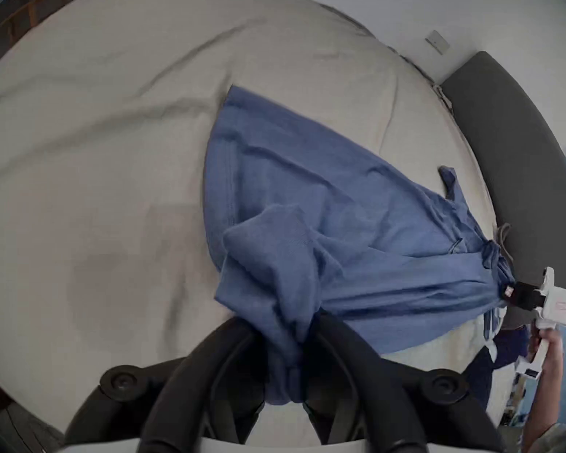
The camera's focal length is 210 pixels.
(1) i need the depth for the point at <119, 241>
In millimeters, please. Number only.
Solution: 130
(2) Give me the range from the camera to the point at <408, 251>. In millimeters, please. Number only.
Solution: 243
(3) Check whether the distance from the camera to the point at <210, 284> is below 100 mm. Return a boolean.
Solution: False
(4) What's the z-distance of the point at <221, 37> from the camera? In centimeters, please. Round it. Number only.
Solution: 24
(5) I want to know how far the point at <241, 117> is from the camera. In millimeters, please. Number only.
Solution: 207
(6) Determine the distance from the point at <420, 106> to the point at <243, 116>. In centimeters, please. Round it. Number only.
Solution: 66
